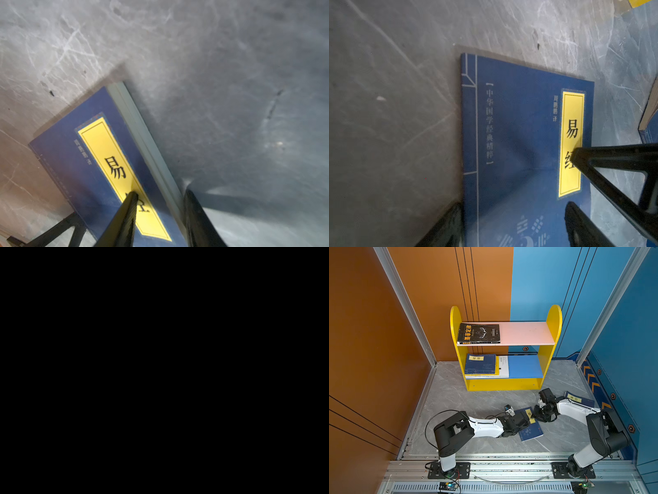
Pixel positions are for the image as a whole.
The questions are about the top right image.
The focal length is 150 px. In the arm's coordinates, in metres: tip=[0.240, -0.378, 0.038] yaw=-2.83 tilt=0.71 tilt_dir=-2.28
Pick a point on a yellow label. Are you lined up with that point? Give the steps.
Yellow label: pixel (571, 125)
Spot straight below the gripper: (504, 203)
Error right in the picture ≈ 0.074 m
Error up in the picture ≈ 0.047 m
Picture right, in the arm's axes = (cos(yaw), sin(yaw)) = (cos(-2.83), sin(-2.83)) = (-0.952, -0.307)
Picture up, in the arm's axes = (-sin(yaw), cos(yaw)) = (0.307, -0.952)
Move = error right × picture right + error up × picture up = 0.074 × (-0.952, -0.307) + 0.047 × (0.307, -0.952) = (-0.056, -0.067) m
New position = tip + move = (0.240, -0.378) + (-0.056, -0.067) = (0.184, -0.445) m
Length of the move = √((-0.056)² + (-0.067)²) = 0.087 m
Lined up (within 0.02 m)? 0.087 ≥ 0.02, so no
